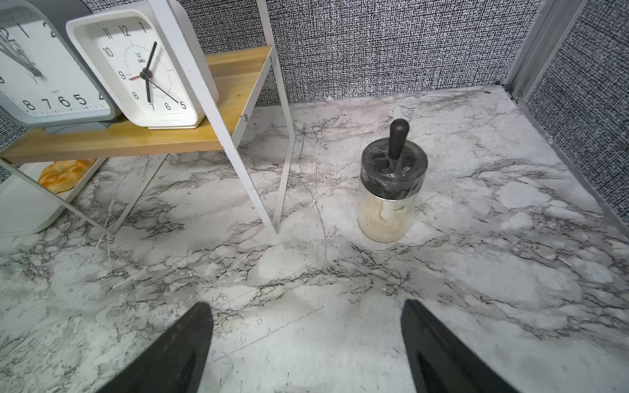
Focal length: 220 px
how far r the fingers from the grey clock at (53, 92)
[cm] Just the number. 33.2
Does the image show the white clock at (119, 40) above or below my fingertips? above
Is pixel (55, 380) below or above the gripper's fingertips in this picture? below
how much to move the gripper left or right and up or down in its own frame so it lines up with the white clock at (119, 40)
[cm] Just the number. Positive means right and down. (-15.6, -11.1)
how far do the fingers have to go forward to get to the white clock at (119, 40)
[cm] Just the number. 14.9
